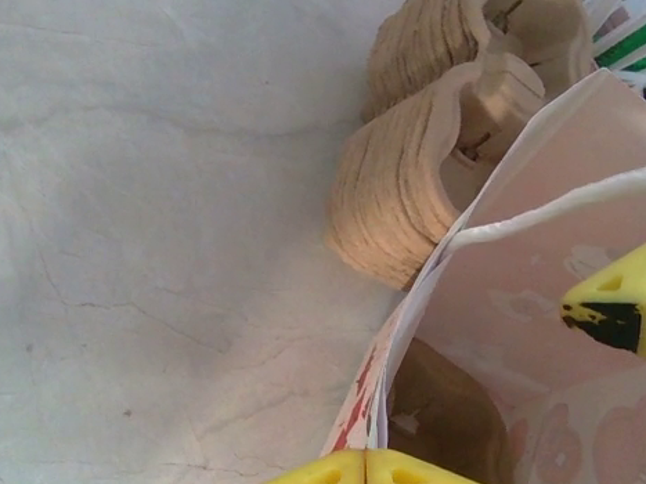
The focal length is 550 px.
Input: How far away from the viewer does the spot at pixel 544,60 sit?
A. 36 centimetres B. 78 centimetres C. 169 centimetres
Output: A.
Input: Report the depth value at the spot at pixel 603,313.
A. 27 centimetres B. 6 centimetres C. 13 centimetres
Output: C.
Input: Say which is more distant from the camera: the spot at pixel 513,17 or the spot at pixel 180,390.
A. the spot at pixel 180,390 B. the spot at pixel 513,17
Output: B.
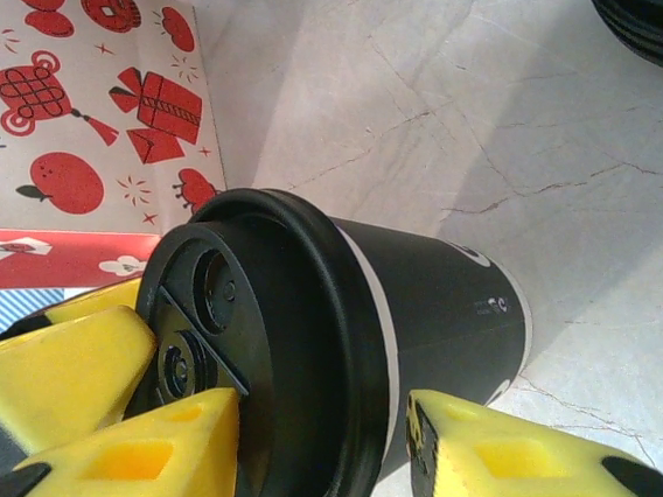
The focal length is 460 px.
Input: How far away from the viewer does the spot at pixel 382,252 sit?
A. 4 centimetres B. 6 centimetres C. 20 centimetres D. 11 centimetres
Output: D.
Input: Report the depth value at the spot at pixel 494,53.
A. 18 centimetres B. 61 centimetres C. 33 centimetres D. 10 centimetres
Output: A.
Input: Say which is more distant from the camera: the spot at pixel 491,425 or the spot at pixel 593,391.
A. the spot at pixel 491,425 B. the spot at pixel 593,391
Output: B.
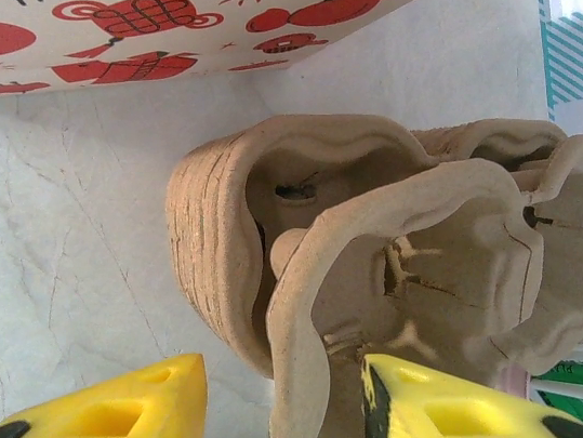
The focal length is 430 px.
Input: How far away from the viewer does the spot at pixel 469,53 sit?
A. 120 centimetres B. 69 centimetres C. 40 centimetres
Output: C.
Input: Report the depth value at the spot at pixel 501,0.
A. 41 centimetres B. 90 centimetres
Output: A.
Input: Say which is more distant from the camera: the spot at pixel 240,103 or the spot at pixel 546,189.
A. the spot at pixel 240,103 B. the spot at pixel 546,189
Output: A.
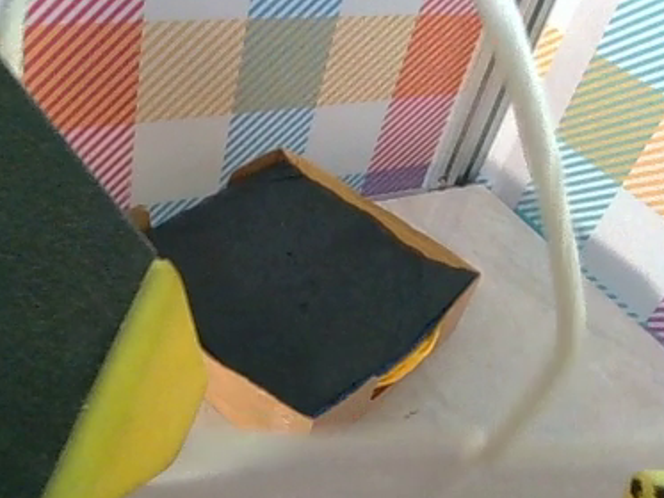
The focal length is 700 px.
Input: How far away from the viewer does the spot at pixel 609,385 sit?
A. 290 centimetres B. 56 centimetres C. 168 centimetres D. 97 centimetres
Output: B.
Input: Report the depth value at the spot at pixel 187,340.
A. 15 centimetres B. 9 centimetres C. 27 centimetres
Output: B.
Input: Say which is more distant from the camera: the spot at pixel 561,64 or the spot at pixel 129,184.
A. the spot at pixel 129,184 B. the spot at pixel 561,64
Output: B.
